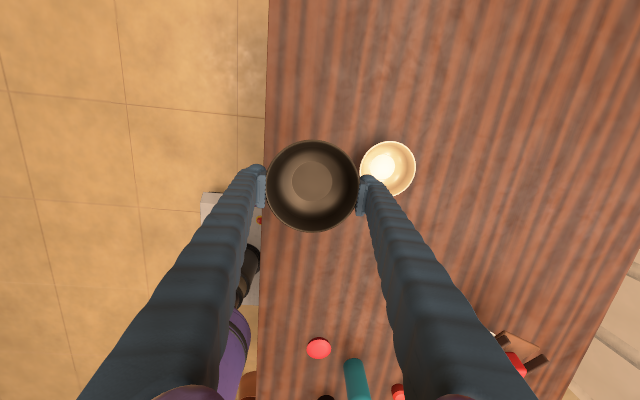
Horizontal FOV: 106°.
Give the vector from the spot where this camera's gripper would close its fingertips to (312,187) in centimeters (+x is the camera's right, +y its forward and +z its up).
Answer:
(0.0, 1.5, 0.3)

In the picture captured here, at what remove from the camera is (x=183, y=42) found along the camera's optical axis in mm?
1161

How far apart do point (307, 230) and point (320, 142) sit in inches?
4.12

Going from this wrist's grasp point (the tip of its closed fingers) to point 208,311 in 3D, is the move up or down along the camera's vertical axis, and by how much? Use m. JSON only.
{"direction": "down", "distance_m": 0.047}

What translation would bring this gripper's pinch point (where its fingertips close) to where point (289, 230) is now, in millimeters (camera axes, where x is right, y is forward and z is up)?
(-58, 240, -82)

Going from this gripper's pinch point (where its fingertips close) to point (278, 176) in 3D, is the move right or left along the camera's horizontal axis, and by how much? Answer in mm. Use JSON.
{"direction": "left", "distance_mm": 41}

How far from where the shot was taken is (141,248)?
1451mm

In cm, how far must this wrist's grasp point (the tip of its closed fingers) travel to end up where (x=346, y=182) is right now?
4.5

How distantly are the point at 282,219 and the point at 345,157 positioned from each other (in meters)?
0.103

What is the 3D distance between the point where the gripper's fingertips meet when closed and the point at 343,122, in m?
0.235

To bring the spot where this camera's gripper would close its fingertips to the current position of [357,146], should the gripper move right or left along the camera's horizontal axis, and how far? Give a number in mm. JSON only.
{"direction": "right", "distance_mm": 87}

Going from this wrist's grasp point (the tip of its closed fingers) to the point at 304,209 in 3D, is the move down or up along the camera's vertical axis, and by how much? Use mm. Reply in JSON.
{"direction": "down", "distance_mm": 26}

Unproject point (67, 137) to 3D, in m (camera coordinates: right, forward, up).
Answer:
(-1.308, 1.259, 0.324)

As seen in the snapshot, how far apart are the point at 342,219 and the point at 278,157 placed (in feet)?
0.340

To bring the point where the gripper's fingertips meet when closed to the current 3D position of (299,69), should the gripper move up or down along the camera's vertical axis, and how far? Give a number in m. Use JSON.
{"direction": "up", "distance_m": 0.229}

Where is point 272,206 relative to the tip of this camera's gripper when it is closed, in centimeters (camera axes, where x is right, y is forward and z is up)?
(-4.6, -1.8, -2.1)

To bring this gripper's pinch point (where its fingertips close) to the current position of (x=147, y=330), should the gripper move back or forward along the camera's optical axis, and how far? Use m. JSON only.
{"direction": "back", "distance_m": 0.240}

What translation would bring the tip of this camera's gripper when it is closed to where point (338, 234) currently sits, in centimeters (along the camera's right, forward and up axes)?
(5.2, 24.8, -9.2)

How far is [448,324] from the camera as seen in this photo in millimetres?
76

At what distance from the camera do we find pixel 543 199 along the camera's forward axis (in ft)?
1.798
